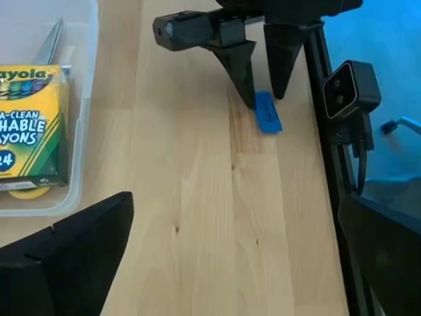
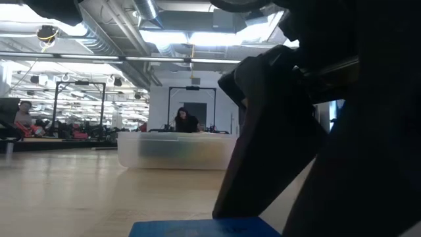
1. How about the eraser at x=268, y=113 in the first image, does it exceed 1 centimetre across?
yes
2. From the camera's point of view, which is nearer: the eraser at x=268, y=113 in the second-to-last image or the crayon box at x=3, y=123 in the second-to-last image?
the crayon box
